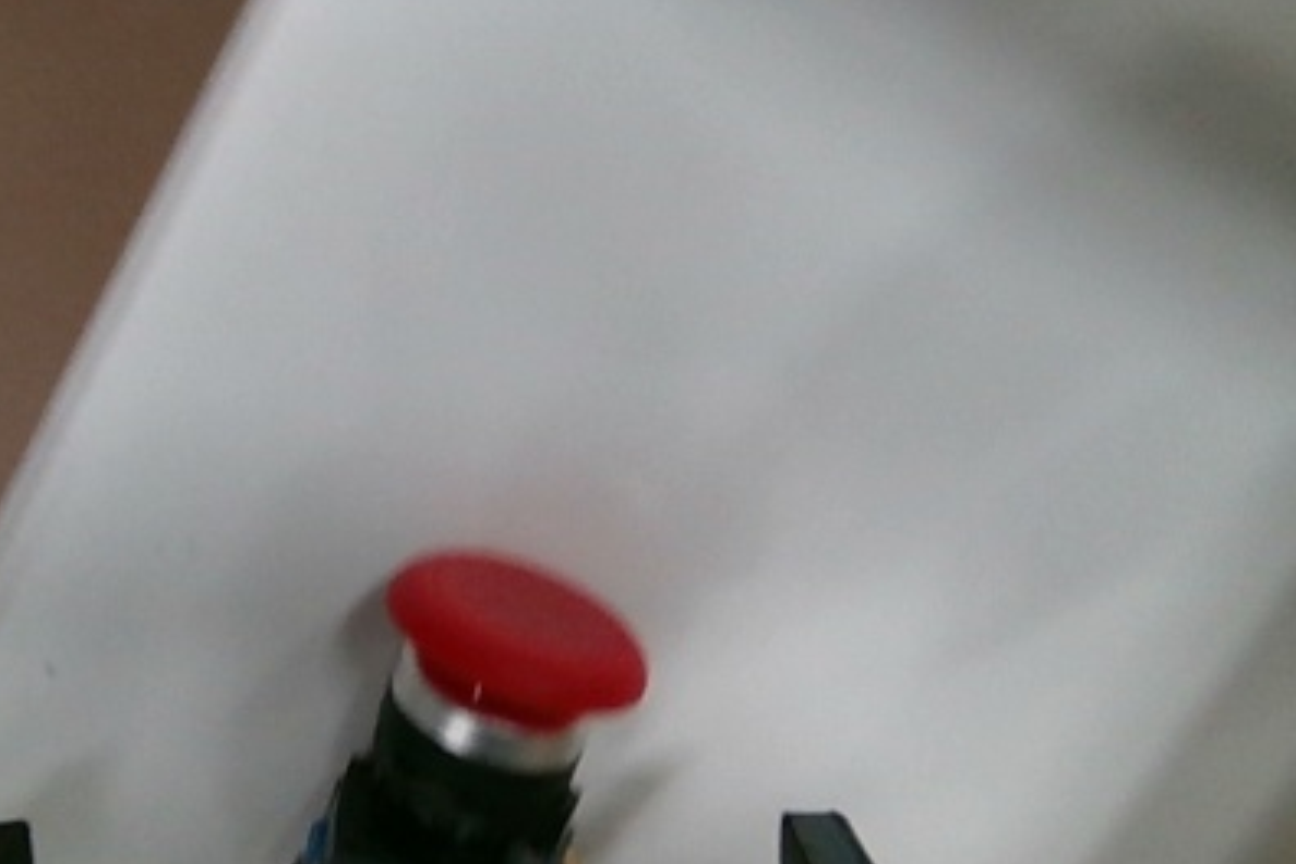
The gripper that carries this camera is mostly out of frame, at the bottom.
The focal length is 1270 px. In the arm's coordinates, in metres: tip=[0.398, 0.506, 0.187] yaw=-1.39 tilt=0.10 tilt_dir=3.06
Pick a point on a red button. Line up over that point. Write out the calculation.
Red button: at (512, 646)
Spot straight below the gripper: (421, 748)
Offset right in the image ~ 0.014 m
Offset up in the image ~ 0.017 m
Image right, in the arm's axes = (cos(yaw), sin(yaw)) = (cos(-1.39), sin(-1.39)) = (0.180, -0.984)
Image up, in the arm's axes = (-sin(yaw), cos(yaw)) = (0.984, 0.180)
Move = offset right * image right + offset up * image up = 0.014 * (0.180, -0.984) + 0.017 * (0.984, 0.180) = (0.019, -0.011) m
New position = tip + move = (0.398, 0.506) + (0.019, -0.011) = (0.417, 0.495) m
Distance to move = sqrt(0.019**2 + (-0.011)**2) = 0.022 m
Lined up to begin with (within 0.02 m)? 0.022 >= 0.02, so no
